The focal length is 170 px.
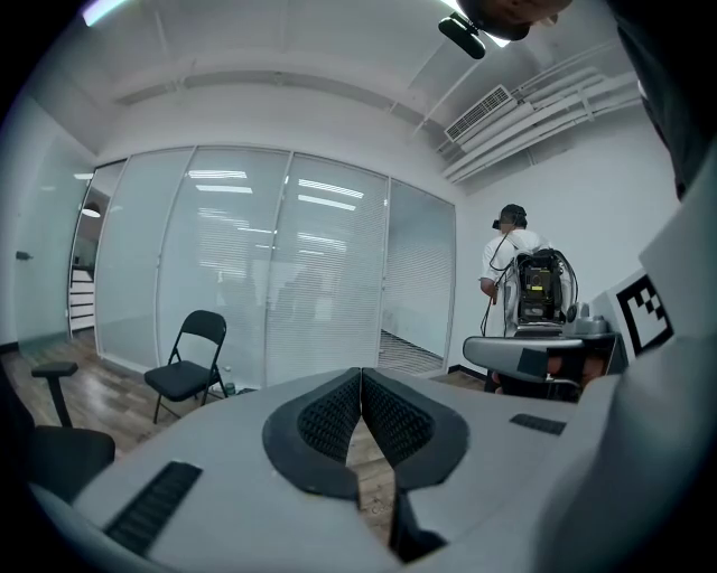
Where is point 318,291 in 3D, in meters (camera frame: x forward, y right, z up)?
(1.543, -0.387, -0.061)

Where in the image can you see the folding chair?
(192, 362)

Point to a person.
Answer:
[510, 269]

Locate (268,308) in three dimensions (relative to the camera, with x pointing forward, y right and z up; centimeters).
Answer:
(138.2, -81.3, -20.7)

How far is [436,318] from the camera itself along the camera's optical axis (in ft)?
6.609

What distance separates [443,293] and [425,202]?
1227 millimetres

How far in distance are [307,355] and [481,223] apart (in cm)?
271.6

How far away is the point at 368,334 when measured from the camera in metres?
1.693

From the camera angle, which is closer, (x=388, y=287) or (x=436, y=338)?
(x=388, y=287)

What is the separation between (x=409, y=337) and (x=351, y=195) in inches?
67.34

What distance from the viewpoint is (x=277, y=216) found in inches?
55.59

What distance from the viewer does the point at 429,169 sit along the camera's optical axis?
6.803 ft

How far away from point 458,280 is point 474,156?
1.703 m

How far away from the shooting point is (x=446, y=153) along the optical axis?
2162 millimetres

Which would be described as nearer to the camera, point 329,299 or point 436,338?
point 329,299

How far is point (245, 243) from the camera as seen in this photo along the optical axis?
4.322 ft

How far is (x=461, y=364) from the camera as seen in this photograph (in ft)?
7.023

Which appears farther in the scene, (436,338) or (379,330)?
(436,338)

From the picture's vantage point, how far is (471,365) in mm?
1995
